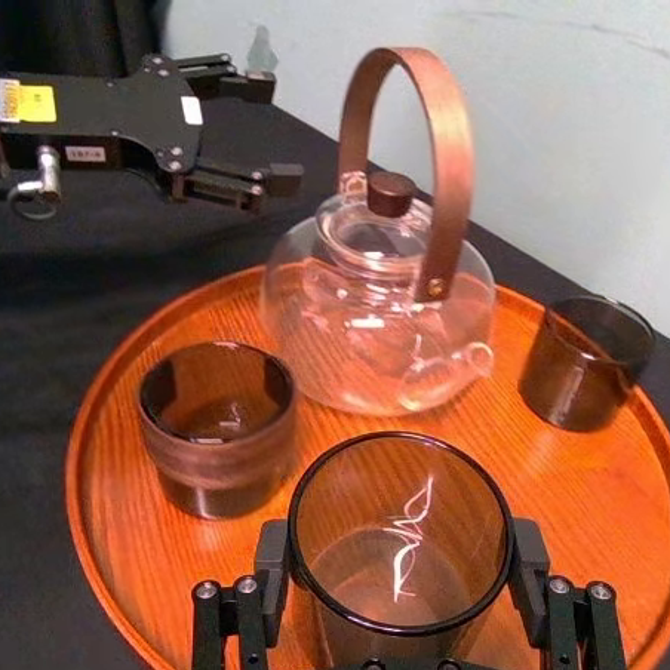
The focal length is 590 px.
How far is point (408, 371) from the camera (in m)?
0.31
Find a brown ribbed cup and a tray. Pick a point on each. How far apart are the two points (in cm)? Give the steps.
Brown ribbed cup: pixel (218, 400), depth ≈ 31.2 cm
Tray: pixel (607, 492), depth ≈ 32.1 cm
Gap in the image plane ≈ 21.7 cm
Depth gap = 32.1 − 31.2 = 0.9 cm
Straight-line distance = √(gap in the image plane² + depth gap²) = √(21.7² + 0.9²) = 21.7 cm
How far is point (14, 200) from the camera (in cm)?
28.9
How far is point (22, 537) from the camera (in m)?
0.27
